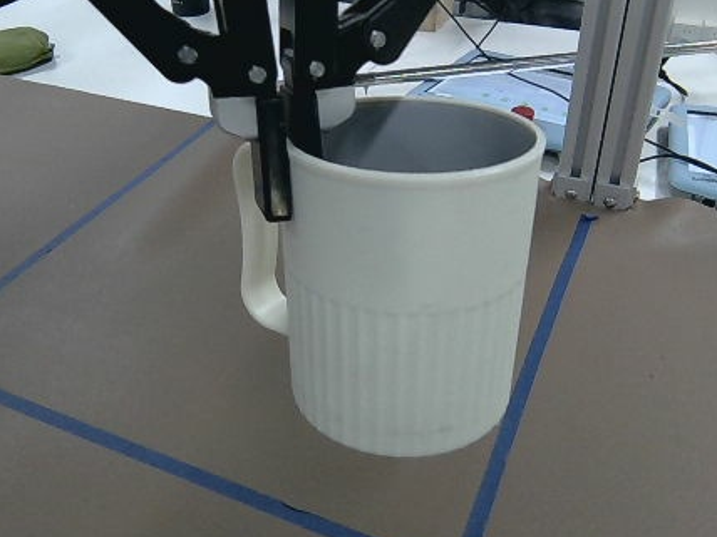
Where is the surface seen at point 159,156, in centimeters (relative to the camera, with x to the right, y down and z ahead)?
(-19.6, -11.1, 75.9)

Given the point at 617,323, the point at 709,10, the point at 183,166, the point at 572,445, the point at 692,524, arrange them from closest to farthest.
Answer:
the point at 692,524
the point at 572,445
the point at 617,323
the point at 183,166
the point at 709,10

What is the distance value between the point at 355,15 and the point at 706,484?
13.68 inches

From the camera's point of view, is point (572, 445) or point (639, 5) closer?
point (572, 445)

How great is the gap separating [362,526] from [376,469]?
39mm

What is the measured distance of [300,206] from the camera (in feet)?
0.851

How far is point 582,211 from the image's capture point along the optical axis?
66.1 cm

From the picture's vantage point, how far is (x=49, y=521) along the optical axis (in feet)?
1.410

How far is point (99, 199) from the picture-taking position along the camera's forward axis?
0.696 m

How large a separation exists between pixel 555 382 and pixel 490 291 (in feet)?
0.871

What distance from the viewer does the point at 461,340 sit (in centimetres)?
26.7

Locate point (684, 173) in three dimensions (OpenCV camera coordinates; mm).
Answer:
(359, -105, 854)

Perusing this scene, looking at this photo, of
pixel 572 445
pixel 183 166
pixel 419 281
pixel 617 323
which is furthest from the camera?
pixel 183 166

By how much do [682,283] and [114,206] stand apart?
1.564 ft

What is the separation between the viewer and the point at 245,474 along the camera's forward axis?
0.453 meters

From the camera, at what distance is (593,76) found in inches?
23.72

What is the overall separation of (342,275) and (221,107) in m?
0.068

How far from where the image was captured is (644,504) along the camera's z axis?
0.433m

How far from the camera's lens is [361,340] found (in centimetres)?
26.7

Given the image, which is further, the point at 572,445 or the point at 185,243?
the point at 185,243

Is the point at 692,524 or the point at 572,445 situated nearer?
the point at 692,524

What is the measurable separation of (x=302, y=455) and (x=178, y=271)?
0.212 m

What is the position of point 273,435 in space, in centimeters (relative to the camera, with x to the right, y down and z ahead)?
(-5.1, 10.2, 47.6)
